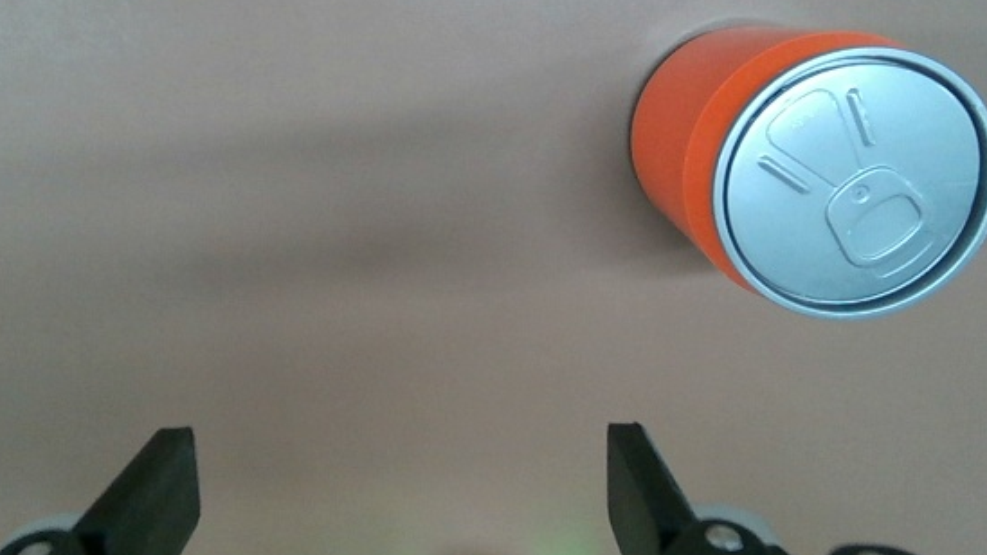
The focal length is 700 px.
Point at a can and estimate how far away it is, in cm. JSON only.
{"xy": [827, 161], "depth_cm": 40.1}
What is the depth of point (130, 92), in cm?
62.6
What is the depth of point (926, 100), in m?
0.391
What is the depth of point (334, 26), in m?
0.602
